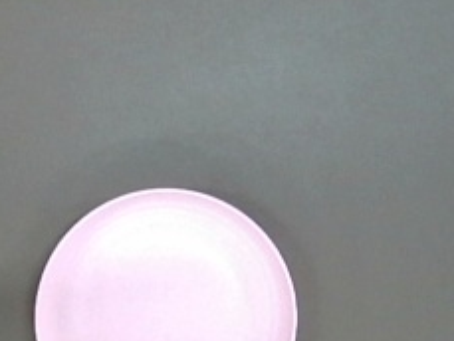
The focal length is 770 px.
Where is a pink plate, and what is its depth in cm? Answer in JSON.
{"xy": [167, 300], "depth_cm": 59.0}
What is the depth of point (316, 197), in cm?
59.0
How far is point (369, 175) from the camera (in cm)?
58.8
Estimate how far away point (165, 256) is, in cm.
58.8
